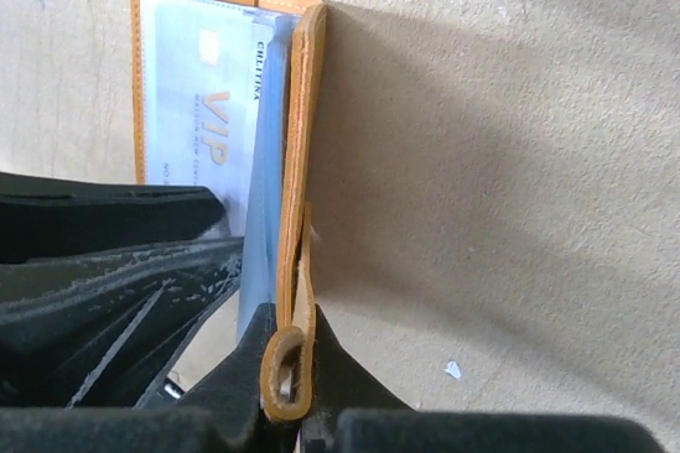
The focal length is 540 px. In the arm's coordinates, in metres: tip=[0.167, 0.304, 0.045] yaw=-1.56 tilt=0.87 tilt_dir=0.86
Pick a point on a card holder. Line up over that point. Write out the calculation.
Card holder: at (287, 354)
Going straight down, the gripper lands at: (367, 275)
Error right in the picture ≈ 0.029 m, after correcting for the viewing angle (in raw pixels, the point is left of the landing spot)
Error up in the picture ≈ 0.014 m, after correcting for the viewing angle (in raw pixels, the point is below the landing spot)
Picture right, in the arm's axes = (cos(yaw), sin(yaw)) = (cos(-1.56), sin(-1.56)) = (0.011, -1.000)
Picture up, in the arm's axes = (-sin(yaw), cos(yaw)) = (1.000, 0.011)
Move = error right * picture right + error up * picture up = 0.029 * (0.011, -1.000) + 0.014 * (1.000, 0.011) = (0.014, -0.029) m
Goal = tip + move = (0.167, 0.304) + (0.014, -0.029) = (0.181, 0.275) m
Length of the move = sqrt(0.014^2 + (-0.029)^2) = 0.032 m
Lined up before the move (within 0.02 m)? 0.032 >= 0.02, so no
